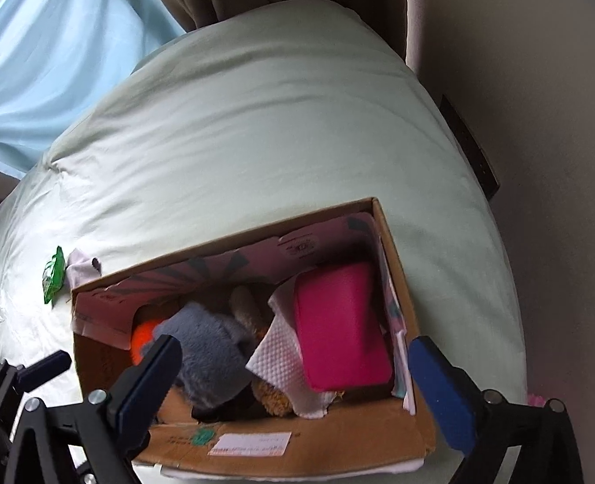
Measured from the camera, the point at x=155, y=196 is 0.327 metres away.
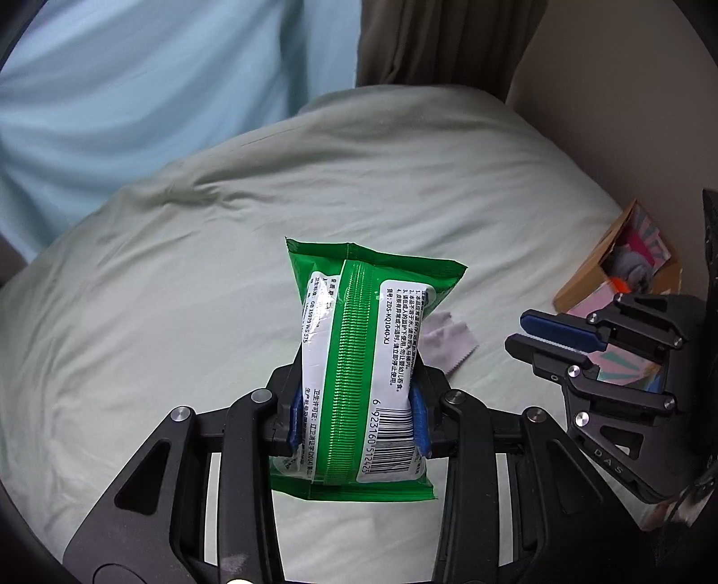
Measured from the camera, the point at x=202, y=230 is 0.335 metres away.
